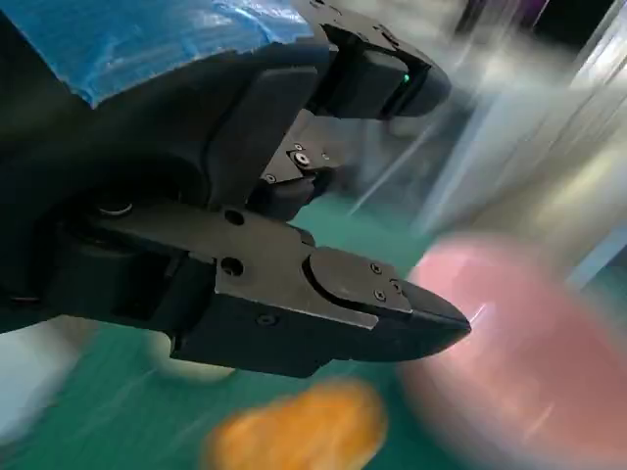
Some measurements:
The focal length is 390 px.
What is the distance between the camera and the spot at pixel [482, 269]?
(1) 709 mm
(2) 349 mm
(2) 349 mm

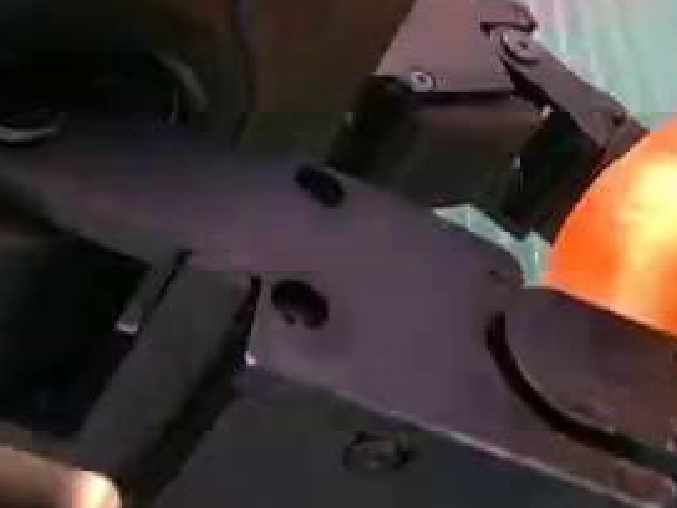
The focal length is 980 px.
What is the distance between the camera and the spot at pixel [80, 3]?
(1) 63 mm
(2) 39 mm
(1) 63 mm

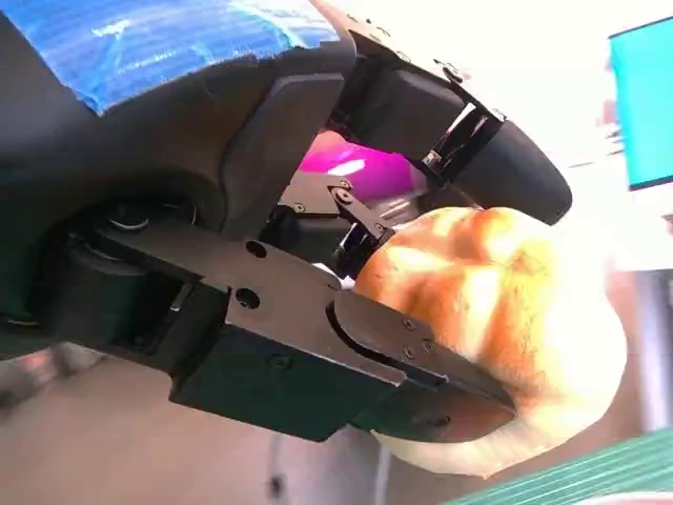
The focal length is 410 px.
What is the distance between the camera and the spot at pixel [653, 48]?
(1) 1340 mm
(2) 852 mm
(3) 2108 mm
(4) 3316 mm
(2) 852 mm

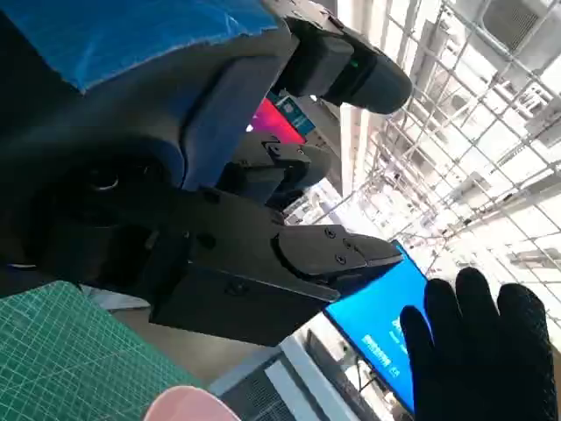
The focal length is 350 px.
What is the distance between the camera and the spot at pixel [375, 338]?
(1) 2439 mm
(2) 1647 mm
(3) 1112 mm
(3) 1112 mm

